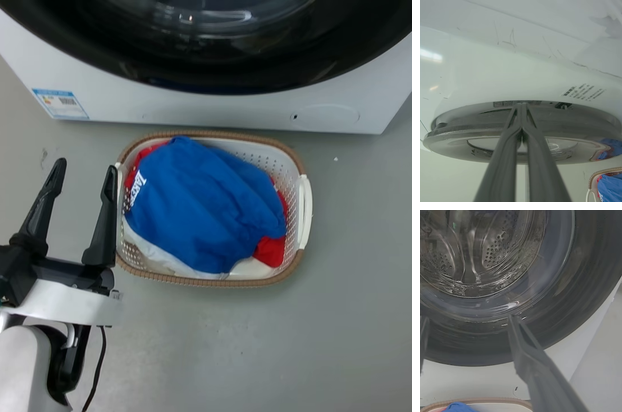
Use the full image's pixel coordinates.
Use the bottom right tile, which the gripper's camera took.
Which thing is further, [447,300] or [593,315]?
[593,315]

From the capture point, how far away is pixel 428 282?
0.366 meters

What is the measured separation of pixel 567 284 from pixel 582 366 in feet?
1.891

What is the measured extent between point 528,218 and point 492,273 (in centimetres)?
12.4

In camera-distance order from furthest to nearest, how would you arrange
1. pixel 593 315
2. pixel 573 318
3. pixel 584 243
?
pixel 593 315 > pixel 573 318 > pixel 584 243

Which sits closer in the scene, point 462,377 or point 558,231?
point 558,231

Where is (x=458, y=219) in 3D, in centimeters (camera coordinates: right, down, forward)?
(-10.9, -16.2, 33.9)

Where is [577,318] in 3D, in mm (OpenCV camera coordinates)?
(110, 16, 441)

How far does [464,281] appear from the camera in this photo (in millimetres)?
408

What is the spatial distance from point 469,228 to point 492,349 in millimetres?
246

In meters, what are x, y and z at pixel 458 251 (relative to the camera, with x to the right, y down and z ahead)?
(-0.119, -0.115, 0.370)

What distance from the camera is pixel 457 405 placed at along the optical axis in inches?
16.50

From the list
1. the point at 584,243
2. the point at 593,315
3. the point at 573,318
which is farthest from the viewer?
the point at 593,315

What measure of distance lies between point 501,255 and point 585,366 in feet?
2.164

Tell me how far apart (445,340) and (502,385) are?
25.0 centimetres

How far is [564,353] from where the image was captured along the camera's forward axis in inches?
22.08

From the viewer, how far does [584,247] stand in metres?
0.381

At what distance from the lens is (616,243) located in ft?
1.228

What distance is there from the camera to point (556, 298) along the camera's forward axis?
42.2 centimetres

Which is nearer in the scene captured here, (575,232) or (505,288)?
(575,232)

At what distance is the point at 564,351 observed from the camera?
1.824 ft

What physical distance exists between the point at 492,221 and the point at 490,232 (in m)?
0.020

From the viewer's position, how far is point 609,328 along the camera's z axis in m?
1.193
